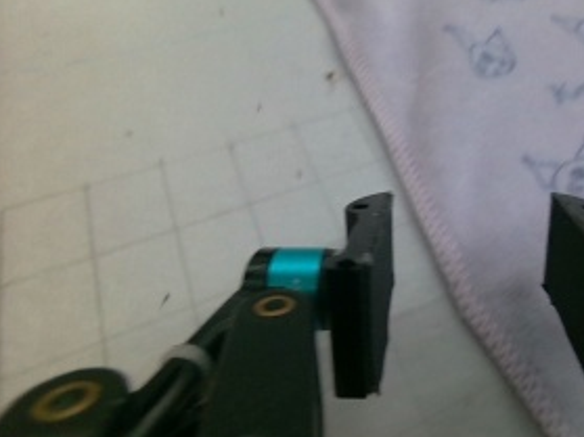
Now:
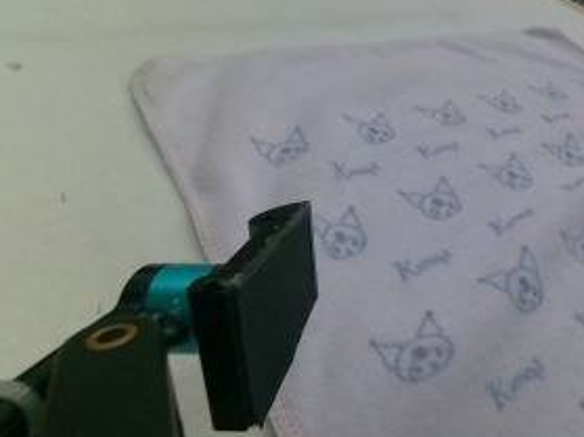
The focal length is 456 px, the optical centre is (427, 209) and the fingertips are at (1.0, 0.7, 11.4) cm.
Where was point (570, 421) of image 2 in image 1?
out of view
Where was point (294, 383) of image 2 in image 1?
[443, 188]
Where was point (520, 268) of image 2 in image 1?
out of view
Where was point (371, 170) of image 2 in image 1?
out of view
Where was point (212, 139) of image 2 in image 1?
out of view
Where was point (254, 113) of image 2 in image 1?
out of view
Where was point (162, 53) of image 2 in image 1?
out of view
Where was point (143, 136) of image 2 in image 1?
out of view
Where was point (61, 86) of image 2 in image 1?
out of view
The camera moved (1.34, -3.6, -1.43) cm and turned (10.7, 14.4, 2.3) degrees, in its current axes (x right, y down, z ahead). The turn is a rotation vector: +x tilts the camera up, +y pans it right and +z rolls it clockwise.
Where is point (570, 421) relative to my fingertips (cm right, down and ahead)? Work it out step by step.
Match in image 1: out of view, so can't triangulate
Depth by eye ≈ 15.6 cm
Right of the camera = (x − centre x) × depth ÷ focal length = (570 − 427) × 15.6 ÷ 456 = 4.9 cm
Down from the camera = (y − centre y) × depth ÷ focal length = (421 − 209) × 15.6 ÷ 456 = 7.3 cm
From the fingertips = (right, down, depth) − fingertips = (4.9, 7.3, 15.6) − (1.0, 0.7, 11.4) = (3.9, 6.6, 4.2) cm
Would closing now pinch that exact spot? no
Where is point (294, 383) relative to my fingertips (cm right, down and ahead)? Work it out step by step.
Match in image 1: (443, 188)
Lens distortion: small
With the camera's turn undone = (443, 188) rotated by (-10.7, -14.4, -2.3) degrees = (327, 276)
Disparity in y = 276 − 383 = -107 px
Pixels from centre = 276 − 209 = 67 px
Depth = (focal length × move down − pixels from centre × move ahead) ÷ disparity = (456 × (-3.6) − 67 × (-1.43)) ÷ (-107) = (-1641.6 − (-95.81)) ÷ (-107) = -1545.79 ÷ (-107) = 14.4 cm
Right of the camera = (x − centre x) × depth ÷ focal length = (294 − 427) × 14.4 ÷ 456 = -4.2 cm
Down from the camera = (y − centre y) × depth ÷ focal length = (383 − 209) × 14.4 ÷ 456 = 5.5 cm
From the fingertips = (right, down, depth) − fingertips = (-4.2, 5.5, 14.4) − (1.0, 0.7, 11.4) = (-5.2, 4.8, 3.0) cm
Would closing now pinch that exact spot? no
